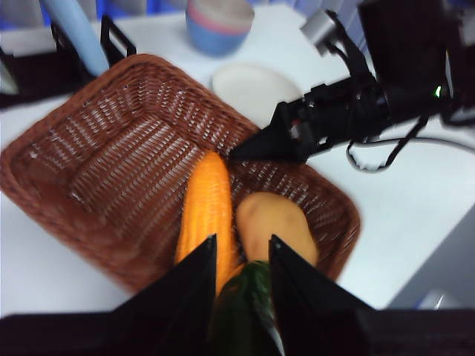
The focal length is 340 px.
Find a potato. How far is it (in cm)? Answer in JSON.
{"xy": [276, 226], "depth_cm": 33.0}
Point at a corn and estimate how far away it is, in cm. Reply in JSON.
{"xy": [205, 211], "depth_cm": 33.4}
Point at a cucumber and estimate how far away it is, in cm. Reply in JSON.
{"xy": [249, 311], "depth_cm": 10.7}
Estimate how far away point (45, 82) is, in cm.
55.7
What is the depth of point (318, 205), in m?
0.40
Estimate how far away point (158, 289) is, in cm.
8.8
